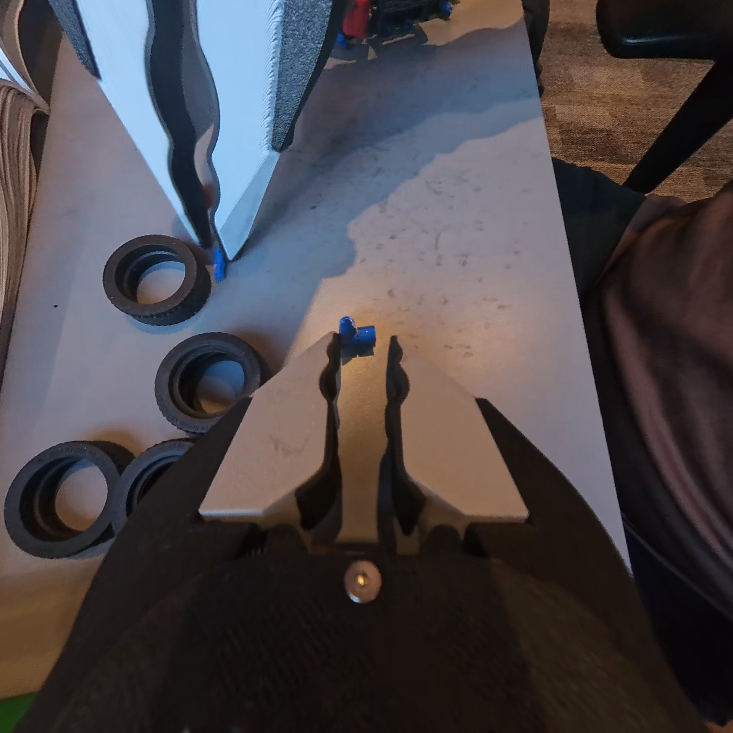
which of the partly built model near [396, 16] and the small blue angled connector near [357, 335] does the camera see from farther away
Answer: The partly built model is further away.
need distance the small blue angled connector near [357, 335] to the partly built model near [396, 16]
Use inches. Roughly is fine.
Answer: Just about 8 inches.
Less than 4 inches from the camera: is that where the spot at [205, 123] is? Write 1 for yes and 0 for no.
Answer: 0
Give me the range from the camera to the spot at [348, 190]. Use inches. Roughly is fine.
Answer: That's 7 inches.
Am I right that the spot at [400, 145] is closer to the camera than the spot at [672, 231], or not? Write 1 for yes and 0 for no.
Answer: 1
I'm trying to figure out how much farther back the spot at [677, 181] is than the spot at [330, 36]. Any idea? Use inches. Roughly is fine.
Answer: Estimated 39 inches.
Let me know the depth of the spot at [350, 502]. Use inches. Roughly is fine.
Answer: 5 inches.
